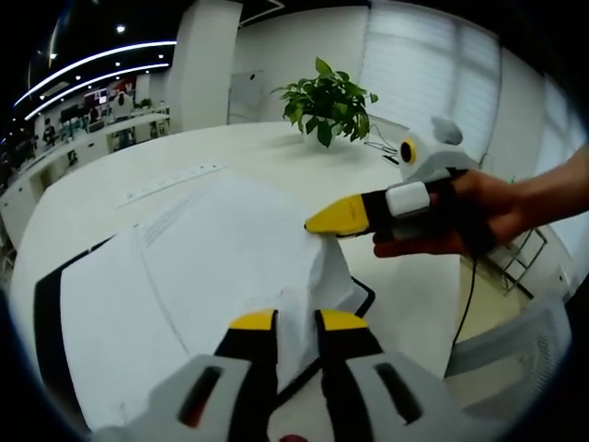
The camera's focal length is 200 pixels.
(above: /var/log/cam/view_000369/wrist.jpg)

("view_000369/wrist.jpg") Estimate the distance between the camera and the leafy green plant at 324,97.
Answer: Roughly 24.2 inches.
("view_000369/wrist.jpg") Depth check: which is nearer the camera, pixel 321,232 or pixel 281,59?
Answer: The closer one is pixel 321,232.
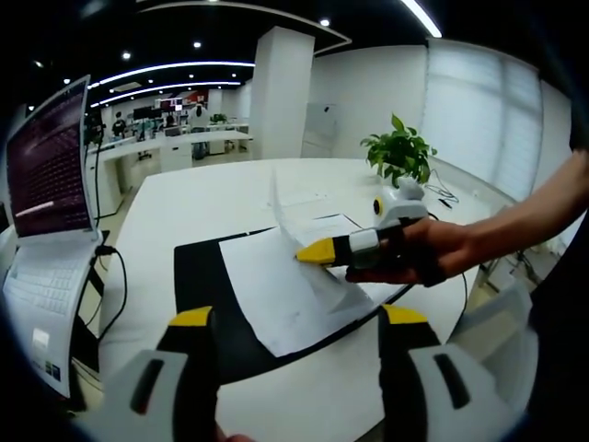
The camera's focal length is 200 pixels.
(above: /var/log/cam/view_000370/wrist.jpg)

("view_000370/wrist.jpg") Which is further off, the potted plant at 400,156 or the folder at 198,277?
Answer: The potted plant, I'd say.
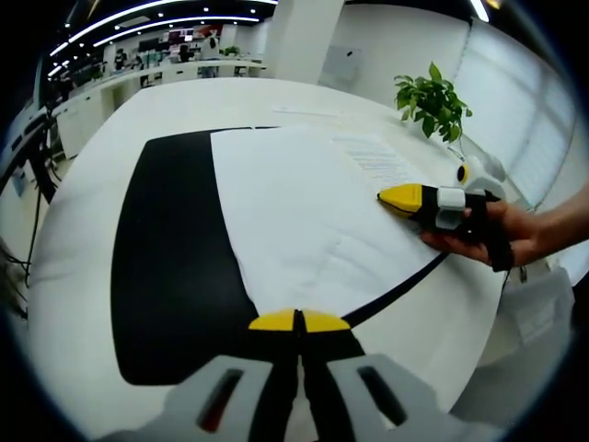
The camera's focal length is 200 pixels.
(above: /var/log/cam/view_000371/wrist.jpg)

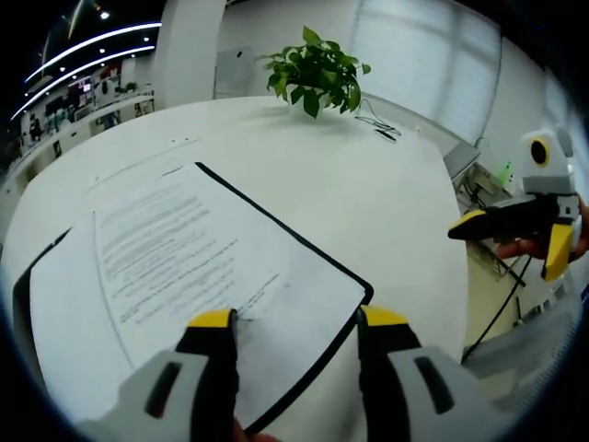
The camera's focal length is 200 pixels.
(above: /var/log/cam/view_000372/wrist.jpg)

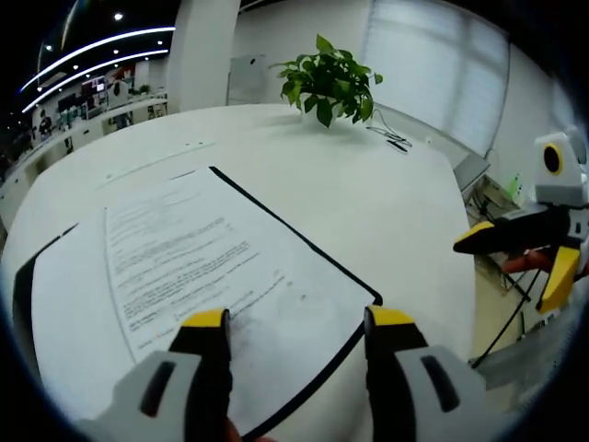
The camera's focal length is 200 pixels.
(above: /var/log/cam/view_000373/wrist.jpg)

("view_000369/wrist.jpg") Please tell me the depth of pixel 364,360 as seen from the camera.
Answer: It's roughly 2.3 inches from the lens.
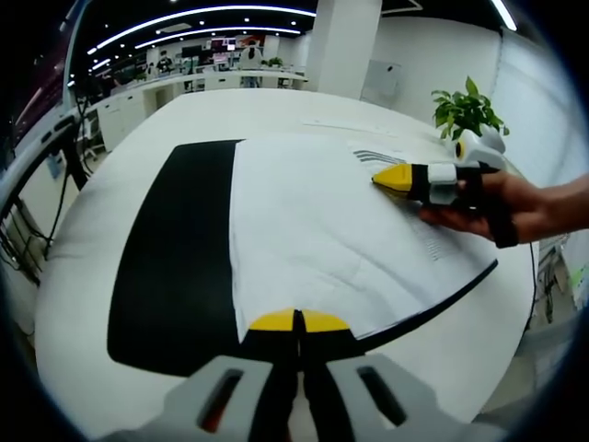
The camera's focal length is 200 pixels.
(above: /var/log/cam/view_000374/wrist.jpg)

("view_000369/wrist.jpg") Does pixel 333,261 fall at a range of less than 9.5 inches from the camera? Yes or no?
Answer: Yes
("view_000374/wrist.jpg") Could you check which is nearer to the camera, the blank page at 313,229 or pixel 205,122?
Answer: the blank page at 313,229
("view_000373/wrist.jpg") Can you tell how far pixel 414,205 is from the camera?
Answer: Close to 12.9 inches.
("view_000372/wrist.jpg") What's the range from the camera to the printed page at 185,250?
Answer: The printed page at 185,250 sits about 6.0 inches away.
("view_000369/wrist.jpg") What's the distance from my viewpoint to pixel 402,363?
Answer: Close to 2.0 inches.
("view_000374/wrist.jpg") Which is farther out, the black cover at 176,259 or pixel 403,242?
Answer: That would be pixel 403,242.
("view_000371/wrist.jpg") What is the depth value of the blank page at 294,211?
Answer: 7.2 inches or so.
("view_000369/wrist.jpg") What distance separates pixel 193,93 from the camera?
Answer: Its depth is about 74.4 inches.
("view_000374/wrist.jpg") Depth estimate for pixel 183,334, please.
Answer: 3.8 inches, roughly.
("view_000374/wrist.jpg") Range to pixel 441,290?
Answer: The camera is 5.4 inches from pixel 441,290.
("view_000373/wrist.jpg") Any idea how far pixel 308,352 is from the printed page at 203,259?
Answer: About 4.5 inches apart.
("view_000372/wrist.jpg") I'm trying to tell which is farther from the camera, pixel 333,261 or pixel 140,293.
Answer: That's pixel 333,261.
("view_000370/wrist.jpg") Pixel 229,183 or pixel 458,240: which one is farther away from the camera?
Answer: Probably pixel 229,183.
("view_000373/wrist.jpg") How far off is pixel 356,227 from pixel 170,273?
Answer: About 8.5 inches.
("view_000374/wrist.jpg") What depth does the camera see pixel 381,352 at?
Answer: The camera is 4.2 inches from pixel 381,352.
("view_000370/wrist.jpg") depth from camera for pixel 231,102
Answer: Roughly 252.7 inches.
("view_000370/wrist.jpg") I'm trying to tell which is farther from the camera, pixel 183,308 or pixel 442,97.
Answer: Pixel 442,97 is further away.
